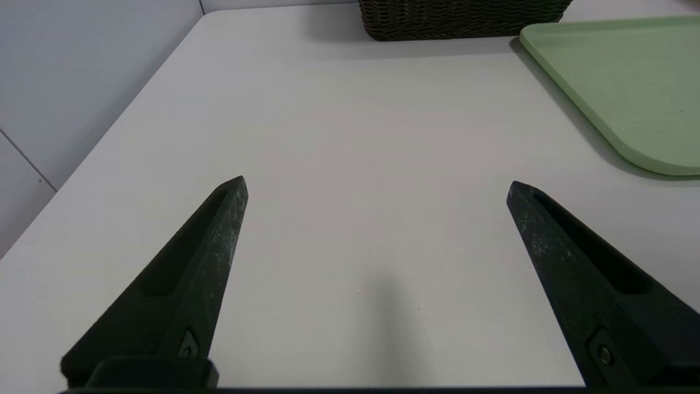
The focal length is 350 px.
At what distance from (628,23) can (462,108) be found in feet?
0.90

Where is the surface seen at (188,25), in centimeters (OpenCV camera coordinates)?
(-23.6, -25.5, 51.2)

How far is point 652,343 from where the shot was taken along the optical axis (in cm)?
6.4

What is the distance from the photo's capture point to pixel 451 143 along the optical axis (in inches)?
11.19

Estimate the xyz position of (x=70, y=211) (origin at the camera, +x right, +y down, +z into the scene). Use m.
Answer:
(-0.202, 0.009, 0.252)

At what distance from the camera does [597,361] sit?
0.08 metres

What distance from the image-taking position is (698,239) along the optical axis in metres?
0.21

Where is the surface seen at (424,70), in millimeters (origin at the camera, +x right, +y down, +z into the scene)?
(80, -138, 377)

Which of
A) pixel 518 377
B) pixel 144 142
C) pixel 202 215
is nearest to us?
pixel 202 215

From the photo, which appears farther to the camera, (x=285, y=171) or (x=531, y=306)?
(x=285, y=171)

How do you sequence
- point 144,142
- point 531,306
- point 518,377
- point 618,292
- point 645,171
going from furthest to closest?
1. point 144,142
2. point 645,171
3. point 531,306
4. point 518,377
5. point 618,292

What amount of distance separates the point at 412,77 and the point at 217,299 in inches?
12.93

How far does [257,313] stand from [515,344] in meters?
0.13

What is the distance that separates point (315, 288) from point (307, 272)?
0.01 metres

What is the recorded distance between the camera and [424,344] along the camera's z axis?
0.566ft

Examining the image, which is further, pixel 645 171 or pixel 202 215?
pixel 645 171

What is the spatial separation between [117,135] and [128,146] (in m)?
0.03

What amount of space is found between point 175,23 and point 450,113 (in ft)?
1.32

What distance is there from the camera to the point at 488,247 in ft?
0.69

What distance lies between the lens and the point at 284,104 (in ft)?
1.12

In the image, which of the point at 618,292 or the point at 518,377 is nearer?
the point at 618,292

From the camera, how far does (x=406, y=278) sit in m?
0.20

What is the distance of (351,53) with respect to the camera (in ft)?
1.36
